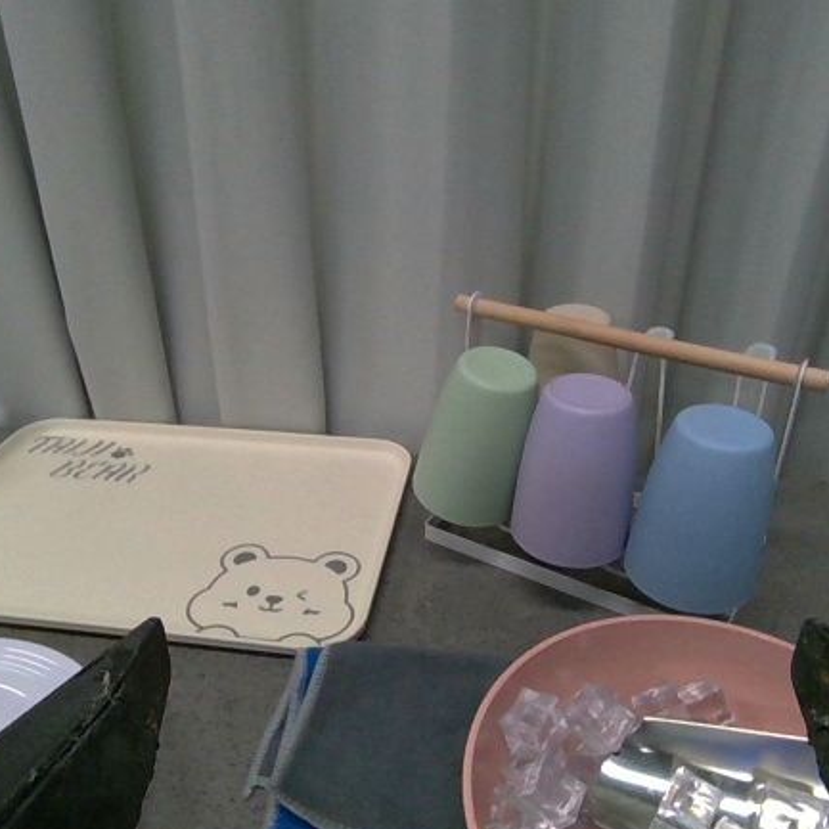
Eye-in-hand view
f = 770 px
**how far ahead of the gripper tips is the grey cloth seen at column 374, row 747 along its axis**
approx. 0.206 m

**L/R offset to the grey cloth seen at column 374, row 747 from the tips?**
left 0.024 m

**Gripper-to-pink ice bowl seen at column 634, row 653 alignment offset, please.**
right 0.107 m, down 0.199 m

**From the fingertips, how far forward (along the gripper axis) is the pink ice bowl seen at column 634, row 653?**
approx. 0.206 m

